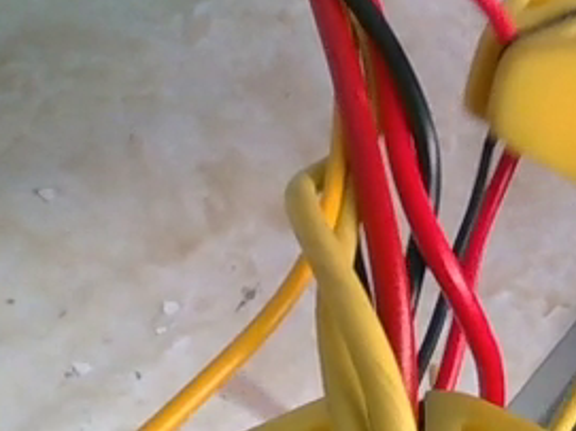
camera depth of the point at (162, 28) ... 0.45 m
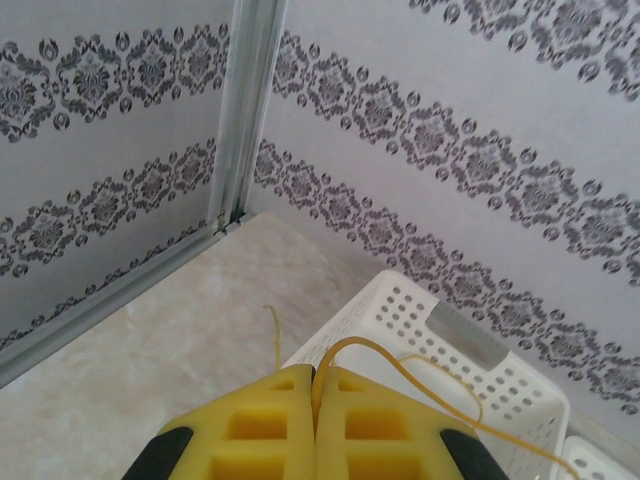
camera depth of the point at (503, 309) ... 0.44 m
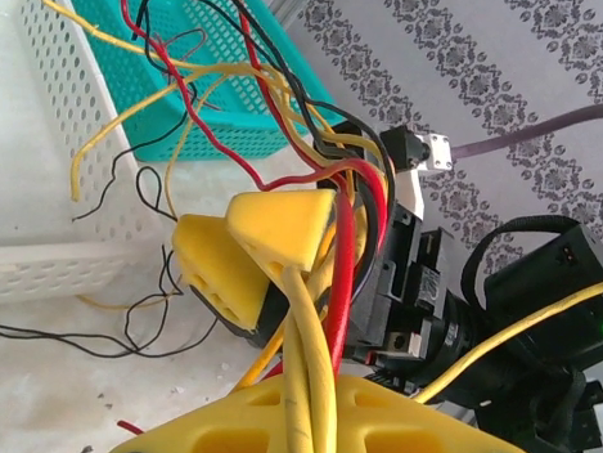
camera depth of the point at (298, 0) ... 0.91 m
